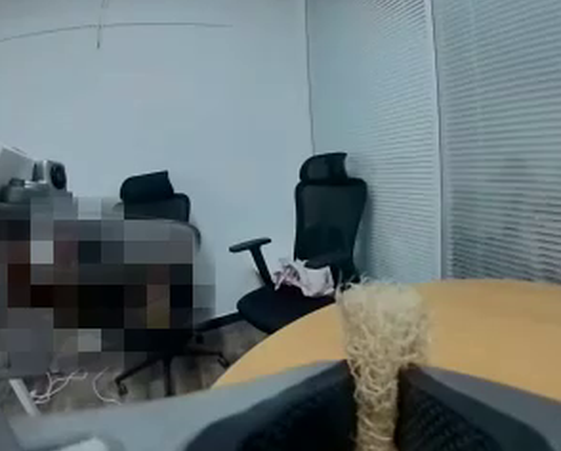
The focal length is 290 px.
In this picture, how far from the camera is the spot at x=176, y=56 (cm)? Approx. 180.4 centimetres.
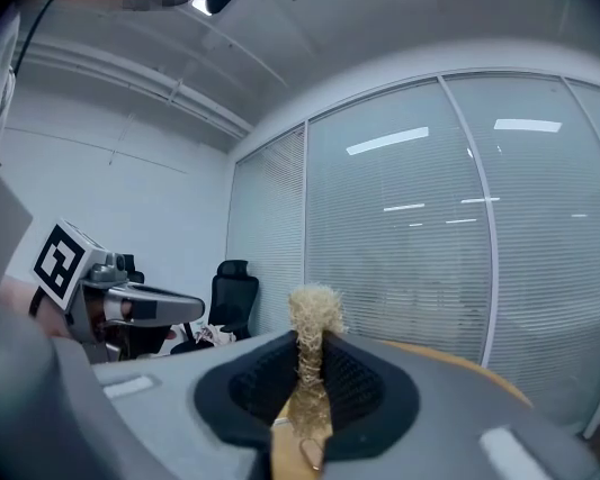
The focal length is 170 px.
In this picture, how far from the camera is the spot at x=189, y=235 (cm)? Approx. 171.1 centimetres.
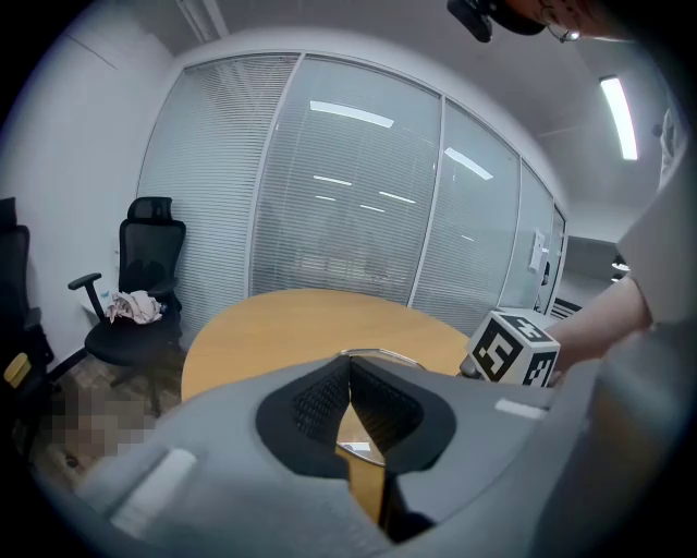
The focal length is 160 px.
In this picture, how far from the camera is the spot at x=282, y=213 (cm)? Approx. 88.9 centimetres.
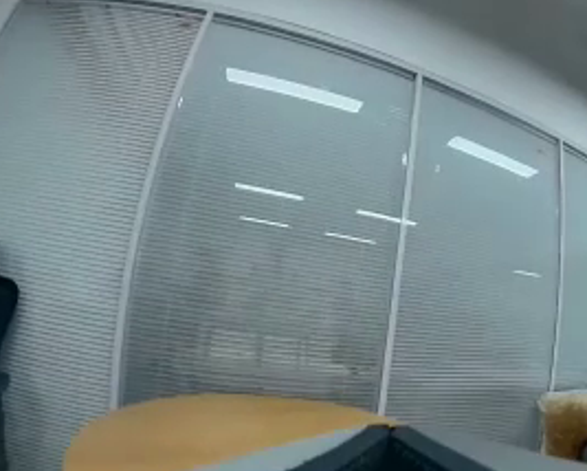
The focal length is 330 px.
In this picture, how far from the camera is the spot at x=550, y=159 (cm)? Approx. 170.2 centimetres.
